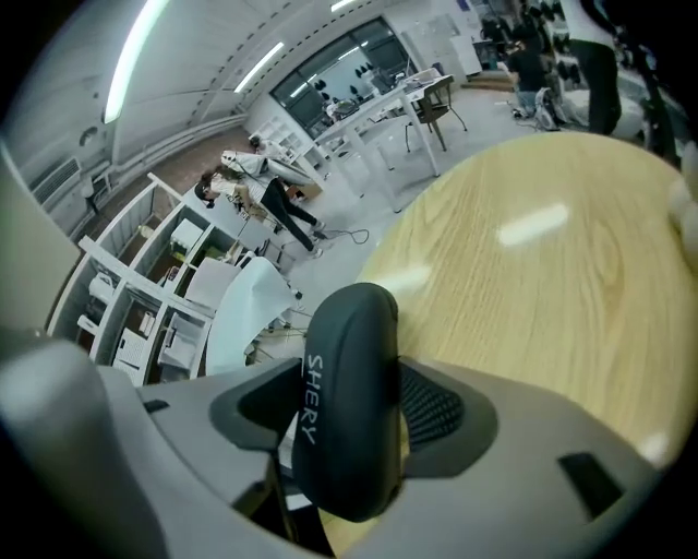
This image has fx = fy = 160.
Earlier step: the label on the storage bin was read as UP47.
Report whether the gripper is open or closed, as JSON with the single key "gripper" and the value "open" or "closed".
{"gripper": "closed"}
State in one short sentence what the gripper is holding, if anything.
The gripper is not holding any visible object.
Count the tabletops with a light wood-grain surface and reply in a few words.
One wood-grain tabletop
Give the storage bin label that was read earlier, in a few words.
UP47
Find the depth of the spot at x=365, y=191. (in m) Roughly is fine. Answer in a sentence.
As far as I can tell, the spot at x=365, y=191 is 1.8 meters from the camera.
